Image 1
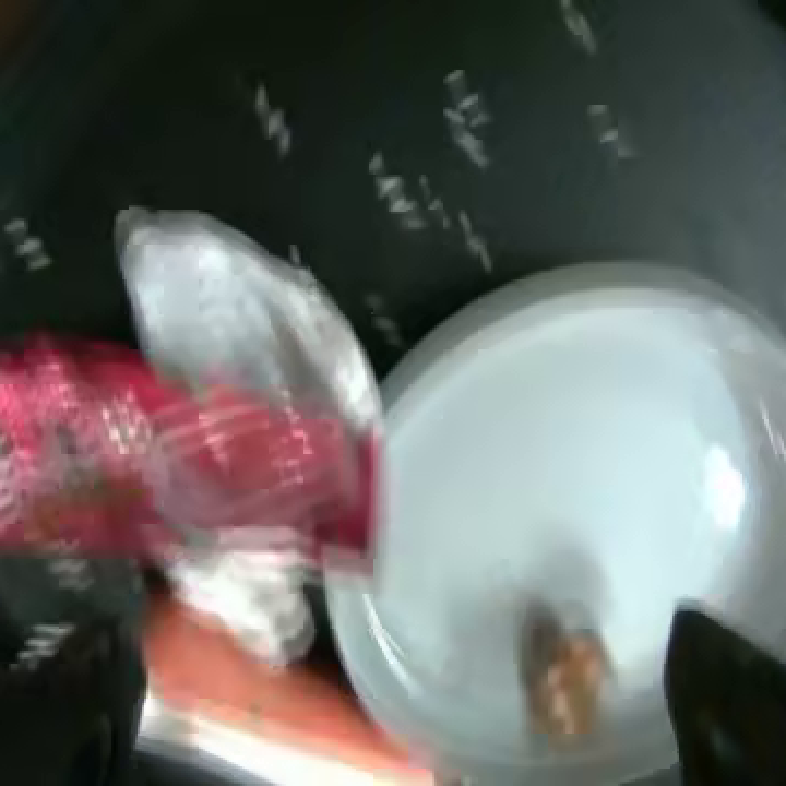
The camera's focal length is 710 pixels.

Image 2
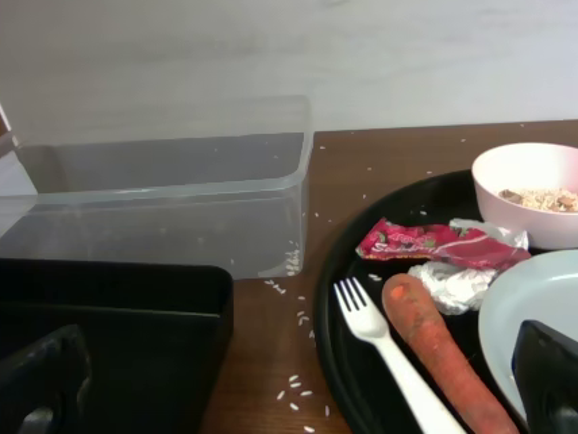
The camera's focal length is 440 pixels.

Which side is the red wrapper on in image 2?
right
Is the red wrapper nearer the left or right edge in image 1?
left
